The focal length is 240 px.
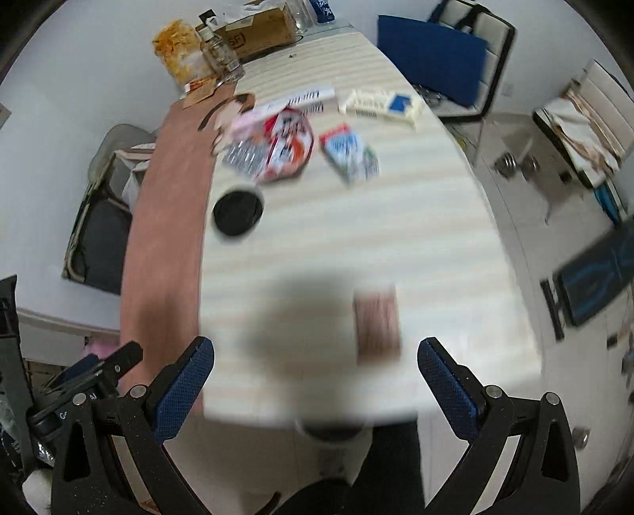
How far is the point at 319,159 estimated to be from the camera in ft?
1.174

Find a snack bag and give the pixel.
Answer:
[289,147]

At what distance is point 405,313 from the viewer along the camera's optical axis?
0.260 metres

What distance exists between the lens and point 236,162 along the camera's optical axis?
40.9cm

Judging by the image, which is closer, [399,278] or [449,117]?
[399,278]

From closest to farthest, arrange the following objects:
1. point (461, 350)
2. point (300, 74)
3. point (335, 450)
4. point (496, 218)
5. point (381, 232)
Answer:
point (461, 350), point (381, 232), point (300, 74), point (335, 450), point (496, 218)

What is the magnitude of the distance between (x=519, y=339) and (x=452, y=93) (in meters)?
0.913

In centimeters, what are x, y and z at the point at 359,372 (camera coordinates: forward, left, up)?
(25.5, -5.1, -11.8)

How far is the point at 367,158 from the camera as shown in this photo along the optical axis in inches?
11.96

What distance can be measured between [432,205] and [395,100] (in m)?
0.221

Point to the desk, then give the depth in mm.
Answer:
(396, 238), 288 mm

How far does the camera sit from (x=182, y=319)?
1.126 ft

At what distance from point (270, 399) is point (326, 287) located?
15.9 cm

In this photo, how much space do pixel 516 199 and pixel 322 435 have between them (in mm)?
1414

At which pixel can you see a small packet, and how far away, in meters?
(349, 153), 0.312 meters

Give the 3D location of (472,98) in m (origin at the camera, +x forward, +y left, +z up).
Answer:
(0.597, -0.590, 0.634)

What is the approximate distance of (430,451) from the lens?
0.718 meters

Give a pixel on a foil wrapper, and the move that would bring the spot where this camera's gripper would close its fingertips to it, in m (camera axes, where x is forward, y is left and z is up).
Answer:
(243,158), offset (0.276, 0.133, 0.241)

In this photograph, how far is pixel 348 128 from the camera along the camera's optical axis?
0.328m

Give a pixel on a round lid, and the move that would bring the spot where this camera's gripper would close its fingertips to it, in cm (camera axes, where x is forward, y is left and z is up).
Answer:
(238, 212), offset (23.6, 12.1, 12.5)

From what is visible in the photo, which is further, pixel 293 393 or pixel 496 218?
pixel 496 218

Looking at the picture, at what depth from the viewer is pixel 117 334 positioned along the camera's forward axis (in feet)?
3.145
